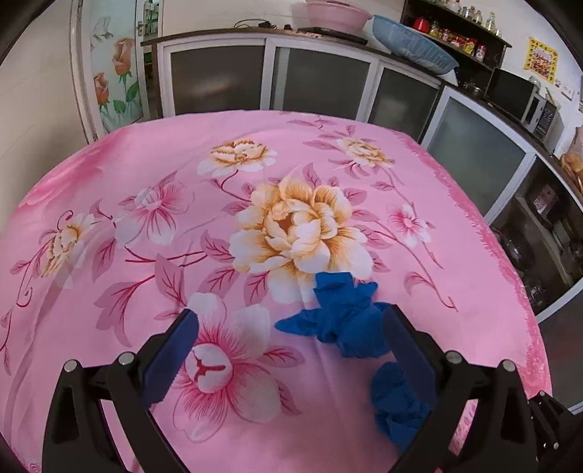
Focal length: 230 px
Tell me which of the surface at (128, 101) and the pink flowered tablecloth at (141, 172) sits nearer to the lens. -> The pink flowered tablecloth at (141, 172)
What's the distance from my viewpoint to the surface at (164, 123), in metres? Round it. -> Approximately 0.33 m
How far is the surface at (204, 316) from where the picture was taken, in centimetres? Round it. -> Approximately 15 cm
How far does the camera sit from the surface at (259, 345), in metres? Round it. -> Approximately 0.14 m
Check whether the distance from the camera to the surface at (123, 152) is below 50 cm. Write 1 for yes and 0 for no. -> 1
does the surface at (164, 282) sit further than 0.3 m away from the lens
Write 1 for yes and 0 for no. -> 0
